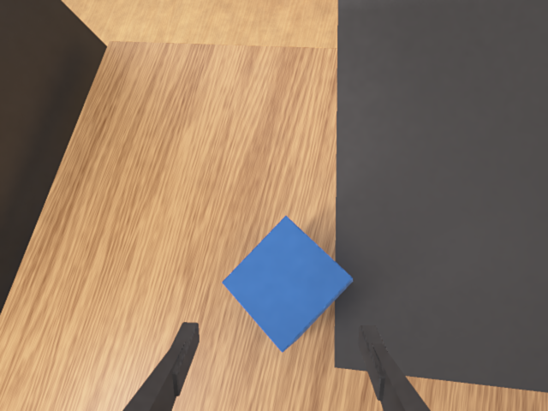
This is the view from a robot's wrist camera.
Can you tell me which is farther away, the block @ 287,282 or the spot at pixel 349,151?
the spot at pixel 349,151
Need depth of the spot at pixel 391,126 from the camera.
261 millimetres
How much distance separates the camera from the spot at pixel 307,366?
231 millimetres
Verify: the spot at pixel 211,111 has smaller depth from the camera than the spot at pixel 445,317.
no
Report the depth value at the spot at pixel 102,187.
316 millimetres
Need depth of the spot at pixel 208,203 from the camera.
284 millimetres
